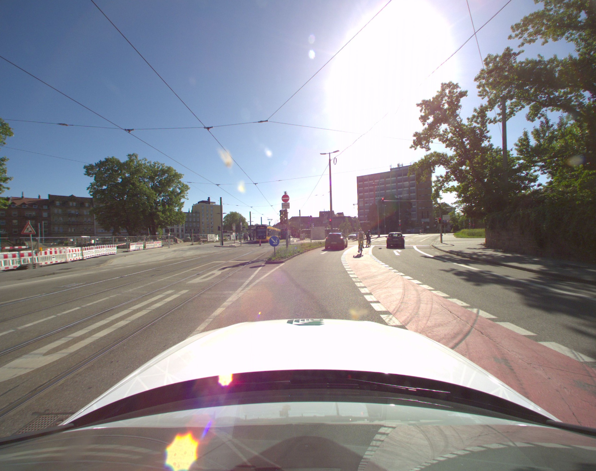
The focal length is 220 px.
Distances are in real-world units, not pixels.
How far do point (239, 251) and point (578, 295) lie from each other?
2082 cm

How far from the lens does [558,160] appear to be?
18.9 meters

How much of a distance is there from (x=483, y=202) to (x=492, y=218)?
267cm

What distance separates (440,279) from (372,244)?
20.1m

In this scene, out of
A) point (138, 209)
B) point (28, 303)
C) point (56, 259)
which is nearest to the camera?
point (28, 303)

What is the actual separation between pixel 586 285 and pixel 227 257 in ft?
53.7

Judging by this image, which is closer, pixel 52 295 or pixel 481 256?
pixel 52 295

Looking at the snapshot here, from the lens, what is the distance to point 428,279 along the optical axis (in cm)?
724

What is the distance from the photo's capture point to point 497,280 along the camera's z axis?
23.8ft

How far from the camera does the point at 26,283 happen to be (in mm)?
8645

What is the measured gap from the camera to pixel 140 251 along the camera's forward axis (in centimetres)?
2884

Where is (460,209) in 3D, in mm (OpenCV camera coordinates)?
(18217, -2796, 25681)

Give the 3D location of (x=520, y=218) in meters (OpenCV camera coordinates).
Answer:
(12.59, -0.91, 12.86)

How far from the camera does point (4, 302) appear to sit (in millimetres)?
5667

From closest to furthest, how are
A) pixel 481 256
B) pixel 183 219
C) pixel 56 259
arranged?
pixel 481 256 → pixel 56 259 → pixel 183 219

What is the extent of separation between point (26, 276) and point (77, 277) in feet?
10.5

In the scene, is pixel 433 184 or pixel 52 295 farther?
pixel 433 184

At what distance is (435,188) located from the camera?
22.9m

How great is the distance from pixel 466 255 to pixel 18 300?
19.0 metres

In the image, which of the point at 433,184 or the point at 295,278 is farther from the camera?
the point at 433,184

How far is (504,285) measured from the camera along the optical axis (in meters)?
6.48

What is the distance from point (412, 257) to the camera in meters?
13.6

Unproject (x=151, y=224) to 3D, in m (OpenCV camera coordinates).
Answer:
(-38.05, -2.31, 56.20)
